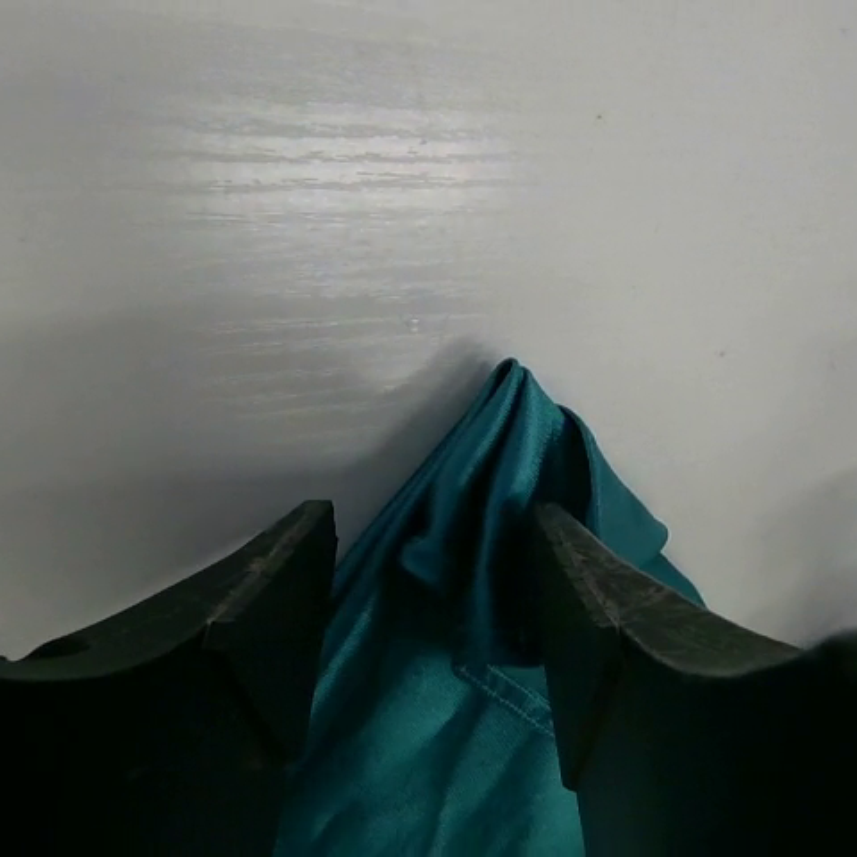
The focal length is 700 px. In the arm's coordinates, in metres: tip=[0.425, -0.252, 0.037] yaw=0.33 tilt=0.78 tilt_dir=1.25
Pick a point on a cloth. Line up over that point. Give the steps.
Cloth: at (431, 754)
Spot straight below the gripper: (395, 490)
Error right in the picture ≈ 0.006 m
Error up in the picture ≈ -0.075 m
Picture right, in the arm's axes = (cos(yaw), sin(yaw)) = (cos(0.33), sin(0.33)) = (0.946, 0.324)
Picture up, in the arm's axes = (-sin(yaw), cos(yaw)) = (-0.324, 0.946)
Move = error right × picture right + error up × picture up = 0.006 × (0.946, 0.324) + (-0.075) × (-0.324, 0.946) = (0.030, -0.069) m
Target = tip + move = (0.425, -0.252) + (0.030, -0.069) = (0.455, -0.321) m
Length of the move = √(0.030² + (-0.069)²) = 0.075 m
Lined up before the move (within 0.02 m)? 0.075 ≥ 0.02, so no
